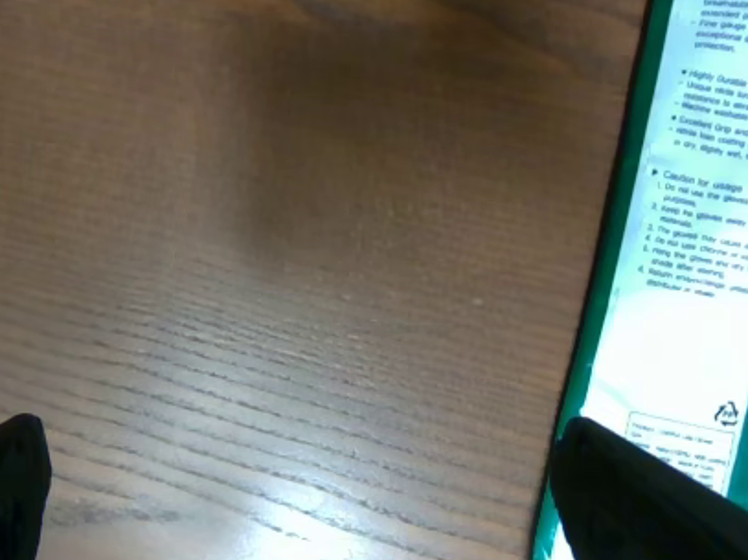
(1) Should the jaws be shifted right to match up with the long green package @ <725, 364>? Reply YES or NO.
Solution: YES.
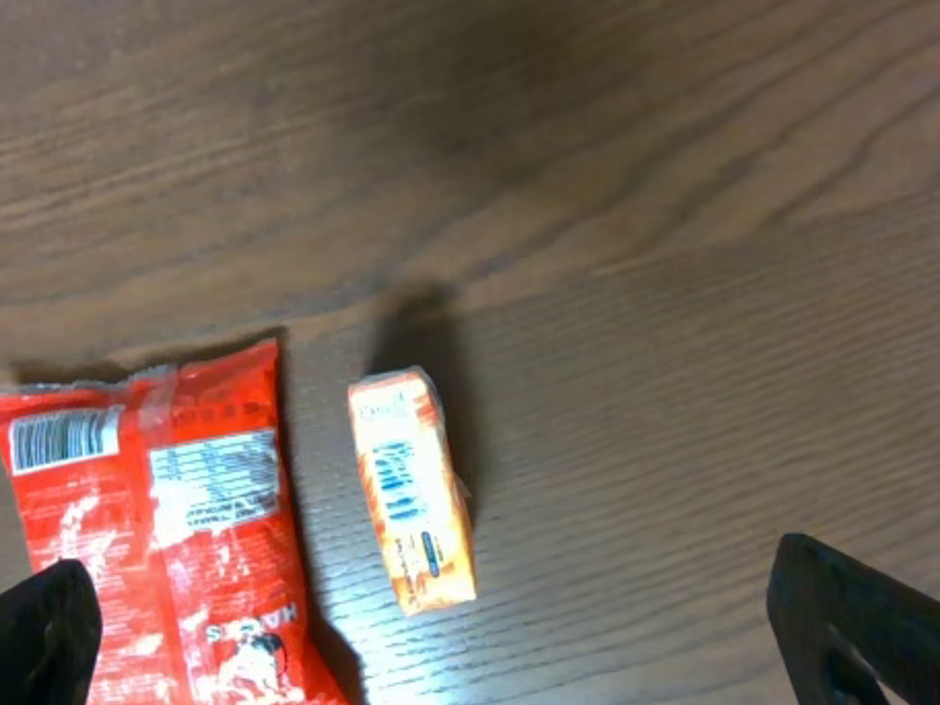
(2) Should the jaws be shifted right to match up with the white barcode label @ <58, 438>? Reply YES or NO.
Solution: NO.
